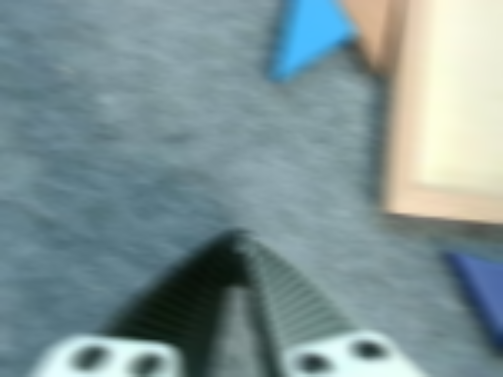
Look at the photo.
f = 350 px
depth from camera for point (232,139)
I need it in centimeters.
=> 13.6 cm
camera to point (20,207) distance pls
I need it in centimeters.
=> 13.3 cm
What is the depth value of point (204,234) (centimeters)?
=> 13.4 cm
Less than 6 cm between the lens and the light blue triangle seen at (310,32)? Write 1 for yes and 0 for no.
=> 0
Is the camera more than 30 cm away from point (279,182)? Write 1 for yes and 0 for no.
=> 0
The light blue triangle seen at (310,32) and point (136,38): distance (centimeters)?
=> 6.6 cm
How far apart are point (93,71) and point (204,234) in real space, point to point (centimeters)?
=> 7.5 cm
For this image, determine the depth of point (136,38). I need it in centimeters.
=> 13.6 cm
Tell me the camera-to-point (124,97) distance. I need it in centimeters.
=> 13.5 cm
